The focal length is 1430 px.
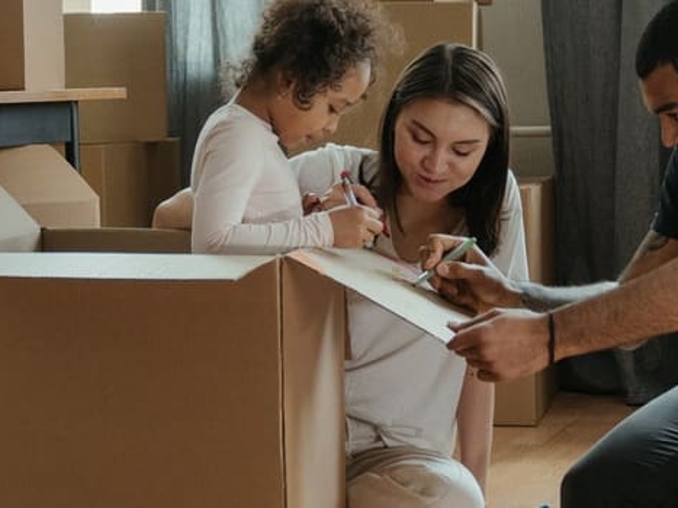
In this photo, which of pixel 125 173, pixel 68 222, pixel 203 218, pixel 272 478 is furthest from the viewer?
pixel 125 173

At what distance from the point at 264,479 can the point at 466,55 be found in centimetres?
89

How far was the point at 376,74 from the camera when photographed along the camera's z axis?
2072 mm

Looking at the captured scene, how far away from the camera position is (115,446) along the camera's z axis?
4.21ft

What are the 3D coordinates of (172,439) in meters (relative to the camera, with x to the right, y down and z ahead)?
(-0.15, 0.16, 1.27)

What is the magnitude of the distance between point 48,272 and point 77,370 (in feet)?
0.31

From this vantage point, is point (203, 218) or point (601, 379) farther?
point (601, 379)

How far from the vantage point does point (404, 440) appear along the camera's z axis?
1787 mm

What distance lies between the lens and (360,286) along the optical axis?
1242 mm

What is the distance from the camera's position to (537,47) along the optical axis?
359cm

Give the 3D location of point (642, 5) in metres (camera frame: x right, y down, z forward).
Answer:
(0.70, -0.57, 3.29)

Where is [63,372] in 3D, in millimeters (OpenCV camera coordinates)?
(-249, 107, 1286)

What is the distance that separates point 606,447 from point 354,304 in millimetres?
372

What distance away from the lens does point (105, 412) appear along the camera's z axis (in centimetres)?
128

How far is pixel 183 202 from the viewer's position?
2046 mm

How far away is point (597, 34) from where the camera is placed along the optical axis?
340 cm

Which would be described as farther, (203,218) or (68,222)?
(68,222)

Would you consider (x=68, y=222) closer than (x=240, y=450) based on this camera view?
No

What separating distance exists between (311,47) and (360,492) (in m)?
0.62

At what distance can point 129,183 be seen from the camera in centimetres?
337

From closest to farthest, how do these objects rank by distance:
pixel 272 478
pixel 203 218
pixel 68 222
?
pixel 272 478, pixel 203 218, pixel 68 222

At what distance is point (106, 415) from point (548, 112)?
248cm

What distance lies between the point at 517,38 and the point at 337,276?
246cm
